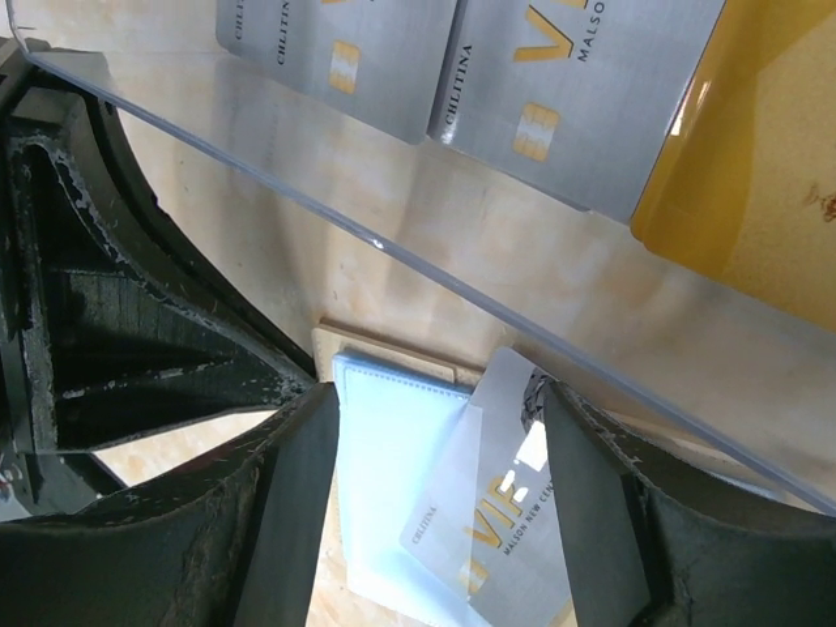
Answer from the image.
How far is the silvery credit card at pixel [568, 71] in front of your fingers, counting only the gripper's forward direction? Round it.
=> 3 cm.
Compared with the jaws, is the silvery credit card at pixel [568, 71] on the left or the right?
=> Right.
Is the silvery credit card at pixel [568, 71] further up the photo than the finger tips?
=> Yes.
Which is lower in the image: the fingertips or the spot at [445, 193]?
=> The fingertips.
